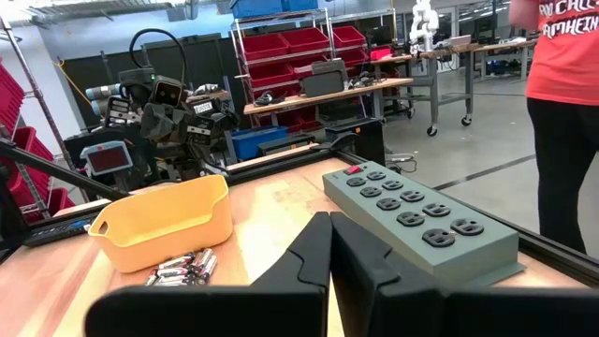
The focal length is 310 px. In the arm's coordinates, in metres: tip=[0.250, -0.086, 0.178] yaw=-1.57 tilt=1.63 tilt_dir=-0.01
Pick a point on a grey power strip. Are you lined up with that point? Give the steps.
Grey power strip: at (460, 246)
Going straight down, the gripper lands: below the picture
Offset right in the picture ≈ 0.130 m
Offset up in the picture ≈ 0.182 m
Picture right, in the arm's axes = (cos(yaw), sin(yaw)) = (cos(-1.57), sin(-1.57)) = (0.001, -1.000)
Picture up, in the arm's axes = (-sin(yaw), cos(yaw)) = (1.000, 0.001)
Move = offset right × picture right + offset up × picture up = 0.130 × (0.001, -1.000) + 0.182 × (1.000, 0.001) = (0.182, -0.130) m
New position = tip + move = (0.250, -0.086) + (0.182, -0.130) = (0.432, -0.216) m
Distance to move = √(0.182² + (-0.130)²) = 0.224 m
Lined up (within 0.02 m)? 0.224 ≥ 0.02, so no
